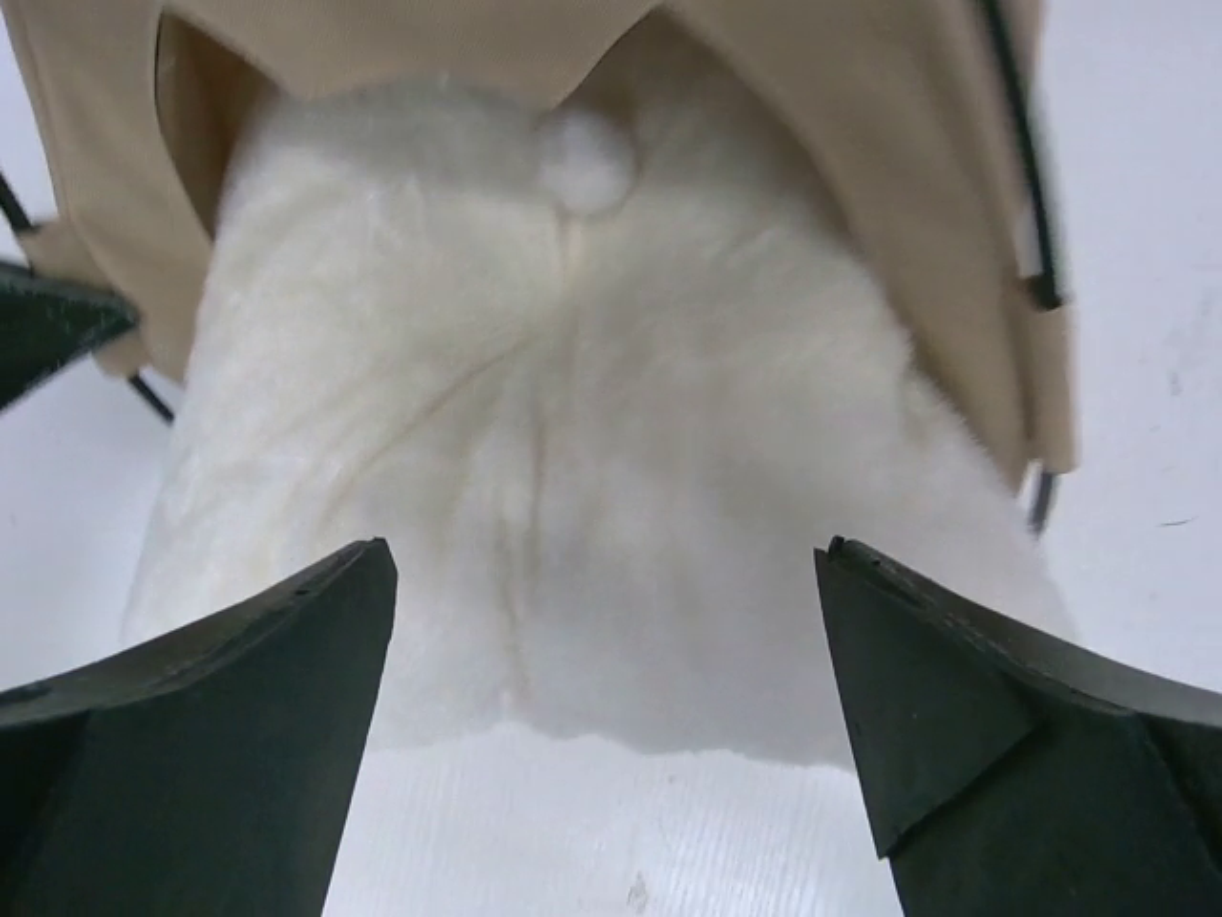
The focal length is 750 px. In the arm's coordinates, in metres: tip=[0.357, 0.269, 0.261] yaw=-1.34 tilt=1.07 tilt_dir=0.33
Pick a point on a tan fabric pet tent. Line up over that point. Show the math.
Tan fabric pet tent: at (142, 119)
Going straight down, the gripper lands at: (695, 585)
Offset right in the image ≈ -0.148 m
Offset up in the image ≈ 0.134 m
Image right, in the arm's axes = (cos(yaw), sin(yaw)) = (cos(-1.34), sin(-1.34)) = (0.229, -0.973)
Image up, in the arm's axes = (-sin(yaw), cos(yaw)) = (0.973, 0.229)
Move = offset right × image right + offset up × image up = -0.148 × (0.229, -0.973) + 0.134 × (0.973, 0.229) = (0.096, 0.175) m
Goal = tip + move = (0.357, 0.269) + (0.096, 0.175) = (0.453, 0.444) m
Distance to move = √(0.096² + 0.175²) = 0.200 m
Lined up to begin with (within 0.02 m)? 0.200 ≥ 0.02, so no
